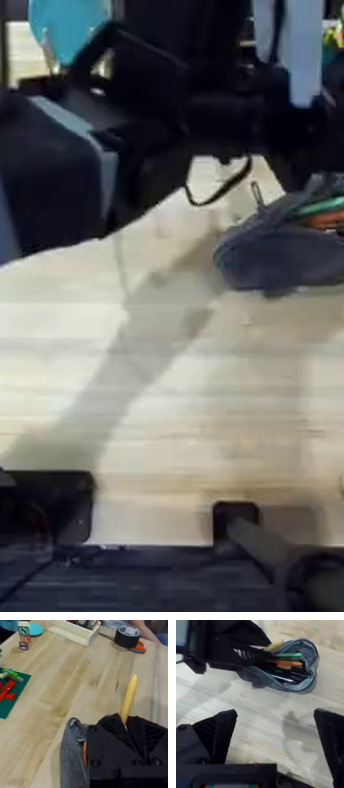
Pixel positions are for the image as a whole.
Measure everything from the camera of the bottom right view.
Out of point (340, 683) and point (237, 693), which is closer in?
point (340, 683)
Give the 3D distance separating point (340, 683) and the grey-blue bag at (287, 666). [cm] Just the number.
15.4
What's the range from the camera to the grey-blue bag at (287, 666)? [cm] Just the number.
45.9
For point (337, 694) and point (224, 654), whose distance to the camera is larger?
point (337, 694)
